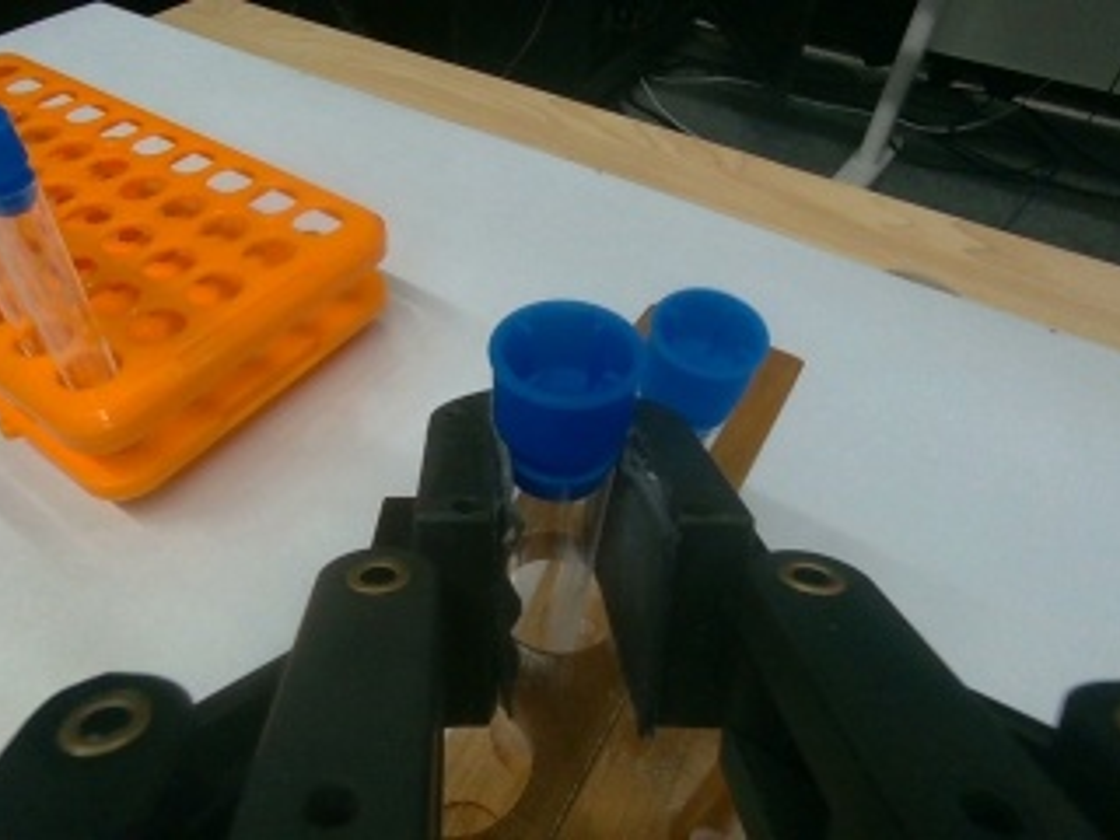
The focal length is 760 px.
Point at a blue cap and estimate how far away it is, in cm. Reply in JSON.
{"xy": [708, 334], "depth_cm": 8.9}
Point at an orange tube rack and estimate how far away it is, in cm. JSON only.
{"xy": [225, 253], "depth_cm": 24.4}
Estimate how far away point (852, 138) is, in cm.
163.0
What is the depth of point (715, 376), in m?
0.085
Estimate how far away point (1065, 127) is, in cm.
162.1
